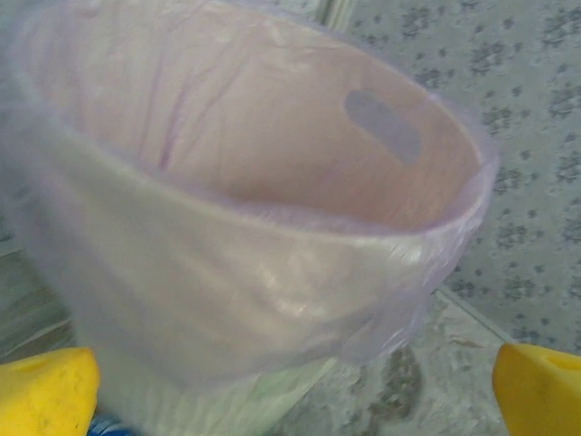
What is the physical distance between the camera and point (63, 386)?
8.2 cm

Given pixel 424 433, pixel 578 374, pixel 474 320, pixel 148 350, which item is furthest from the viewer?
pixel 474 320

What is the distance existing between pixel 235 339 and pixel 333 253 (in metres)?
0.07

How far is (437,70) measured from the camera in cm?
56.1

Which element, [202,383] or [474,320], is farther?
[474,320]

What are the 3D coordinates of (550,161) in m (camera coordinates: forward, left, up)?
(0.509, -0.336, 0.073)

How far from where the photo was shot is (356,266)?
0.495ft

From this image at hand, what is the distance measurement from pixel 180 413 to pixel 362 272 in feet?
0.58

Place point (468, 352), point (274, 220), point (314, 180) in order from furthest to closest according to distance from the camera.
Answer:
point (468, 352) > point (314, 180) > point (274, 220)

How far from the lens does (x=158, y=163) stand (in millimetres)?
371

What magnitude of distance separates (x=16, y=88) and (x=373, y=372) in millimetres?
432

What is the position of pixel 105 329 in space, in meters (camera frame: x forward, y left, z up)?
(0.191, 0.090, -0.055)

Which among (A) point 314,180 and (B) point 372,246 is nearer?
(B) point 372,246

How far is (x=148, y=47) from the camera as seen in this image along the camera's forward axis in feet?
0.97

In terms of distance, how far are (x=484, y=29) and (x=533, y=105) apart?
116 millimetres

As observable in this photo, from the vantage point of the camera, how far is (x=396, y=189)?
0.31 meters

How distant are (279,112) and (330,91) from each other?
0.176ft

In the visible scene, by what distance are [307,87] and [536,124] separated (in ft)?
1.10

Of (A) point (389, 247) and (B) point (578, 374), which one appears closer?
(B) point (578, 374)

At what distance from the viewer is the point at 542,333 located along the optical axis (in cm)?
58.6

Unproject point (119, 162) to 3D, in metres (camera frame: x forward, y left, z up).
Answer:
(0.128, 0.056, 0.018)

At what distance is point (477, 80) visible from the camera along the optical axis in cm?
53.2

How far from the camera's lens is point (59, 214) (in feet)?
0.48
